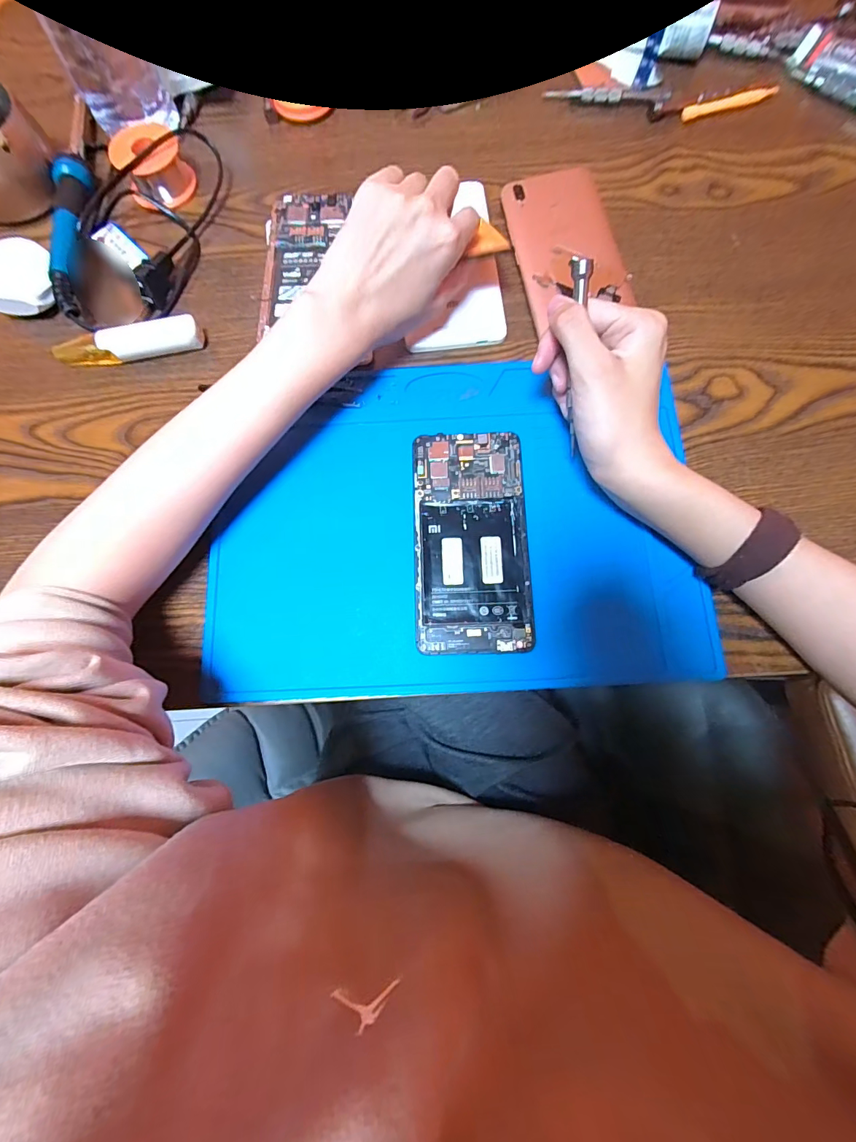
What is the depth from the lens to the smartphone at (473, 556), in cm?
28.1
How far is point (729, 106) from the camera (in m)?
0.356
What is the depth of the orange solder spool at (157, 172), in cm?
34.6
